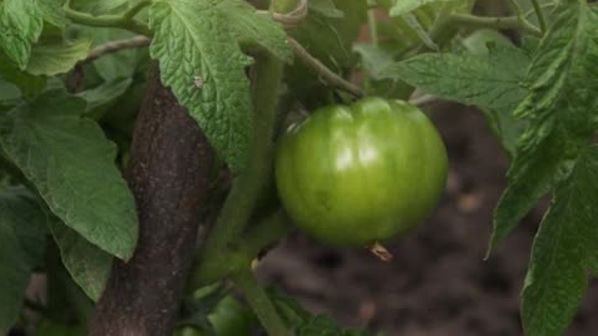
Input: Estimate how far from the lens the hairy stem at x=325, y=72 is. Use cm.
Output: approx. 77.7 cm
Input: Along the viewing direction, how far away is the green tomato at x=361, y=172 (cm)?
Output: approx. 75.7 cm
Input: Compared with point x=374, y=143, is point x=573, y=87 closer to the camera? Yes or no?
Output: yes
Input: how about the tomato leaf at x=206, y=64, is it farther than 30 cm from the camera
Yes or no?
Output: yes
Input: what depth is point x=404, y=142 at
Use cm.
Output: approx. 76.4 cm
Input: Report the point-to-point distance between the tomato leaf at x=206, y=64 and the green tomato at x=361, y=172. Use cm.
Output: approx. 11.8 cm
